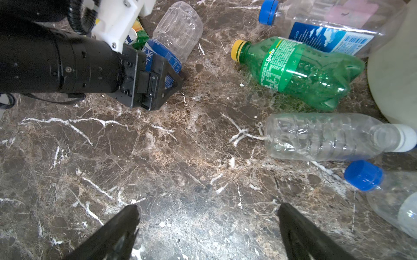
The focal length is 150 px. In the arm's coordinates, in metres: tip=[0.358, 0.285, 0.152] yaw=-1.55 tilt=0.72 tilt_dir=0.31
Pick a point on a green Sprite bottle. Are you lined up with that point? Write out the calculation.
Green Sprite bottle: at (300, 71)
Spot straight below the gripper: (228, 183)
Gap right in the picture ~ 0.097 m
Gap up in the picture ~ 0.128 m
Picture right, in the arm's axes = (cos(yaw), sin(yaw)) = (cos(-1.55), sin(-1.55)) = (0.021, -1.000)
Picture up, in the arm's axes = (-sin(yaw), cos(yaw)) = (1.000, 0.021)
Move = gap right * picture right + gap up * picture up = 0.097 * (0.021, -1.000) + 0.128 * (1.000, 0.021) = (0.130, -0.094) m
Goal = tip + move = (0.358, 0.285) + (0.130, -0.094) = (0.488, 0.191) m
Distance to move = sqrt(0.130**2 + (-0.094)**2) = 0.160 m
Lined up (within 0.02 m)? 0.160 >= 0.02, so no
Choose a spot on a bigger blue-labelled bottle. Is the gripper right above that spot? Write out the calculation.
Bigger blue-labelled bottle: at (334, 27)
Spot straight below the gripper: (228, 183)
Gap right in the picture ~ 0.146 m
Gap up in the picture ~ 0.186 m
Picture right, in the arm's axes = (cos(yaw), sin(yaw)) = (cos(-1.55), sin(-1.55)) = (0.021, -1.000)
Picture up, in the arm's axes = (-sin(yaw), cos(yaw)) = (1.000, 0.021)
Move = gap right * picture right + gap up * picture up = 0.146 * (0.021, -1.000) + 0.186 * (1.000, 0.021) = (0.189, -0.142) m
Goal = tip + move = (0.358, 0.285) + (0.189, -0.142) = (0.547, 0.143) m
Distance to move = sqrt(0.189**2 + (-0.142)**2) = 0.236 m
Lined up (within 0.02 m)? 0.236 >= 0.02, so no
